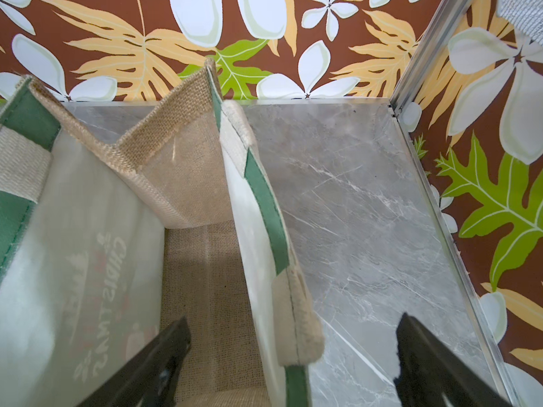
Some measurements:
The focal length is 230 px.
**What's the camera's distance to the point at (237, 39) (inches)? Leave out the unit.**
17

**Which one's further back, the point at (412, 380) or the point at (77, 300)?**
point at (77, 300)

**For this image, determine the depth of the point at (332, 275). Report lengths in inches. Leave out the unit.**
13

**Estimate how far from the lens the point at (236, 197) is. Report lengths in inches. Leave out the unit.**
7

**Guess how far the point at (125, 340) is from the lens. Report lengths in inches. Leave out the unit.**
9

